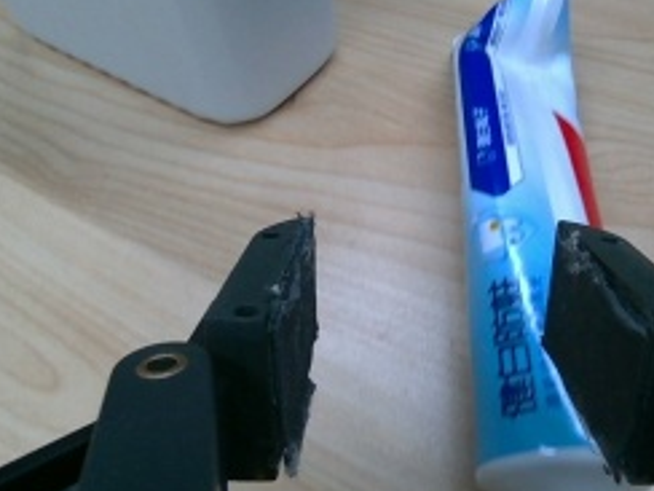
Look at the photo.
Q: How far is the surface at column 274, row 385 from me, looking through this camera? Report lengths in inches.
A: 3.0 inches.
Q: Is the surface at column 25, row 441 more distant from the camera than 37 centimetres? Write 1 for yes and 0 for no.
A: 0
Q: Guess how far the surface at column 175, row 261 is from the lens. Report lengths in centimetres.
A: 18.9 centimetres.
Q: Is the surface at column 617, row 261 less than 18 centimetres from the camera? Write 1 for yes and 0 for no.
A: 1
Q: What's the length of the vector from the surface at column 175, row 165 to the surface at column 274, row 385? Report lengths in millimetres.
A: 153 millimetres.
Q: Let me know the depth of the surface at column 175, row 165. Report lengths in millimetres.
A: 213 millimetres.
